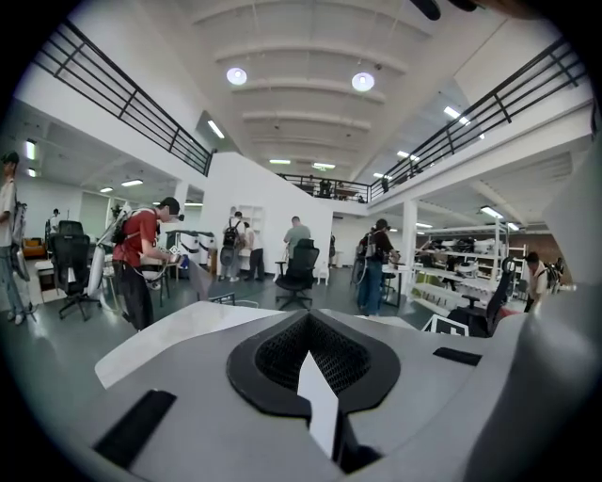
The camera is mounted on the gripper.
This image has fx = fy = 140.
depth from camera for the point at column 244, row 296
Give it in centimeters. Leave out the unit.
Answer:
230
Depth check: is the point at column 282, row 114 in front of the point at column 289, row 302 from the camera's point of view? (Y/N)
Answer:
N
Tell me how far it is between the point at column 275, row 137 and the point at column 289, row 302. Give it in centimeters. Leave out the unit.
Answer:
693
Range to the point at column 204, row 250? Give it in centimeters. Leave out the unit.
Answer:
314
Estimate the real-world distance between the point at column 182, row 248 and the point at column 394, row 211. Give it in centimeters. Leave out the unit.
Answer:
605
